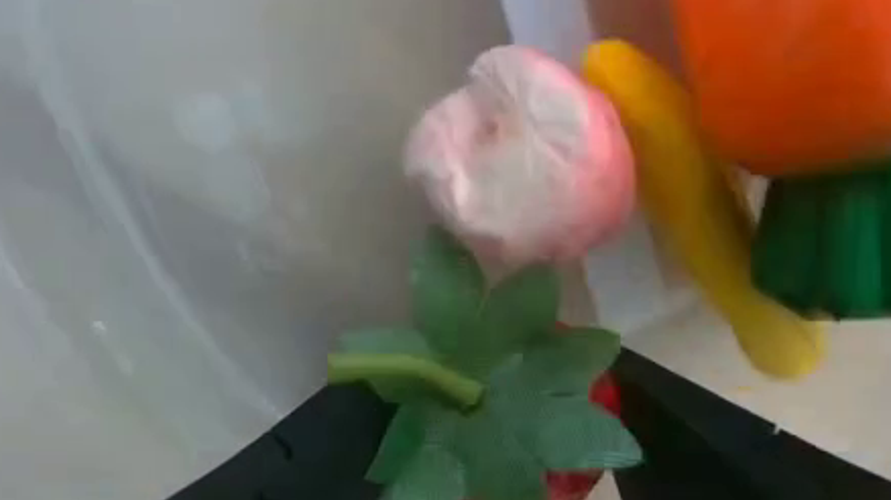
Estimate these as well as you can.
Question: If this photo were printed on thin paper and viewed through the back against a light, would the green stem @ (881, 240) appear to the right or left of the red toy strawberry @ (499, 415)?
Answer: Left.

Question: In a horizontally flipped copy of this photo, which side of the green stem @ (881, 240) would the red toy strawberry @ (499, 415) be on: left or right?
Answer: Right.

